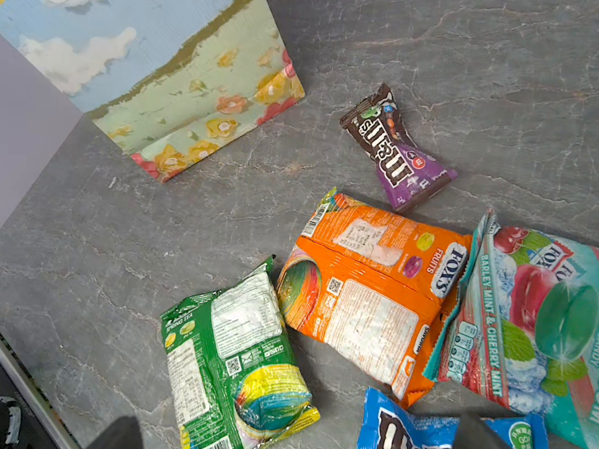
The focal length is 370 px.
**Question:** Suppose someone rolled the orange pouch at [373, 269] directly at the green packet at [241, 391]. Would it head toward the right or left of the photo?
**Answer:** left

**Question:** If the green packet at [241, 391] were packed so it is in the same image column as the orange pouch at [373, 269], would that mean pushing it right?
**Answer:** yes

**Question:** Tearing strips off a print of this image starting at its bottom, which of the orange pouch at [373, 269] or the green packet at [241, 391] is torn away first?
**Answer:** the green packet

